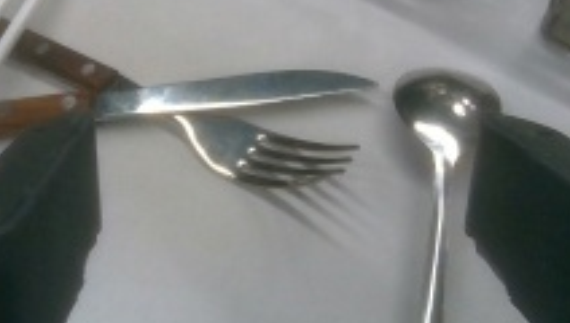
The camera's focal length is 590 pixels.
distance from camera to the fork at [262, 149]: 21.2 cm.
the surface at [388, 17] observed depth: 24.8 cm.
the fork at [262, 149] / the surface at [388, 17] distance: 8.4 cm.
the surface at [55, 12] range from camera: 26.2 cm.
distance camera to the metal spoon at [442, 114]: 21.5 cm.
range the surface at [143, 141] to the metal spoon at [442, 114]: 11.0 cm.
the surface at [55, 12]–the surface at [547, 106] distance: 21.3 cm.
